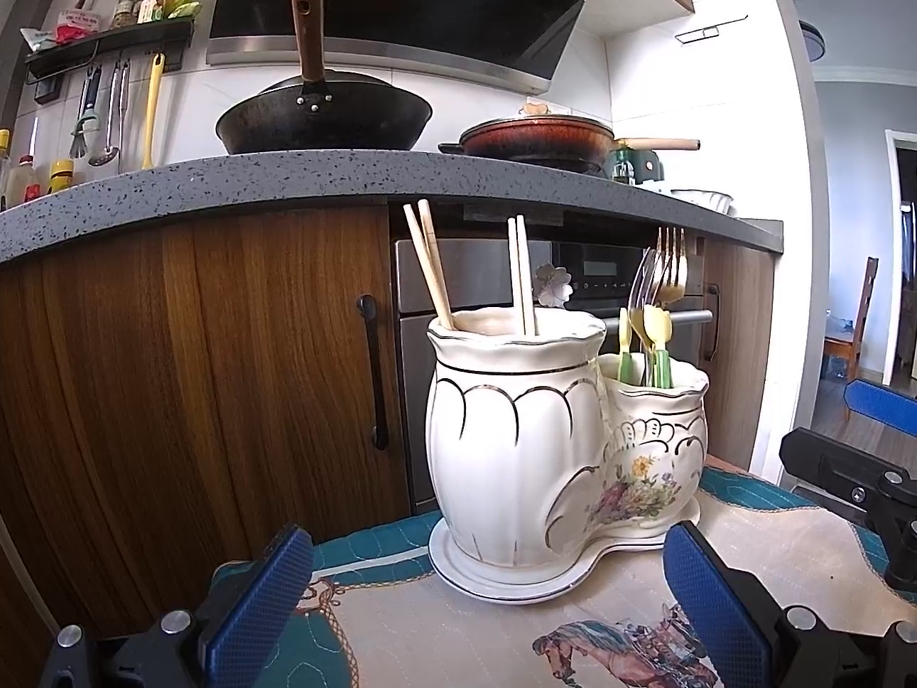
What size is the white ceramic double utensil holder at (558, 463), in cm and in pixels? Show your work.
True size ≈ 14.9 cm
Opposite edges: (563, 592), (568, 311)
Size in the image = √((568 - 563)² + (592 - 311)²) = 281 px
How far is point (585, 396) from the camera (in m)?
0.189
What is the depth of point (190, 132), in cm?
61.0
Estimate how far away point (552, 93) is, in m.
1.056
